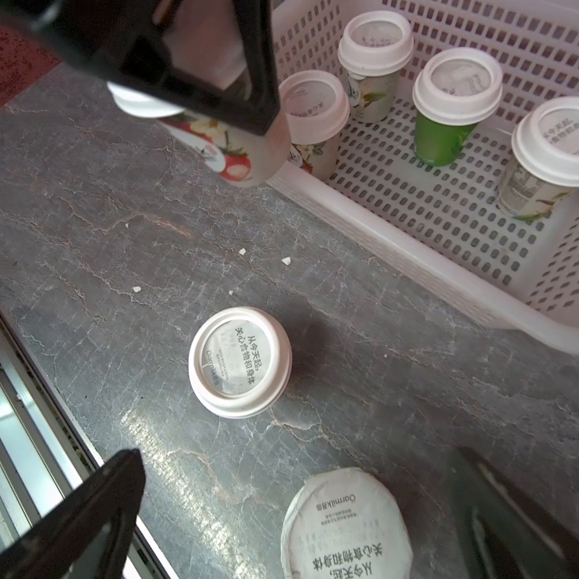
If a laser dot intended for the green cup near x=457, y=86 fell on the corner cup near x=316, y=108, would the dot be off to the left or right of where it should be?
A) right B) left
=> B)
Pushing the end cup near x=569, y=140 away from the green cup near x=457, y=86: left or right, camera view?
A) left B) right
=> B)
To list the pale cup near x=376, y=43 after the end cup near x=569, y=140 when naming things across the image from one edge to the other, which edge, right or left, do you begin at?
A) right B) left
=> A)
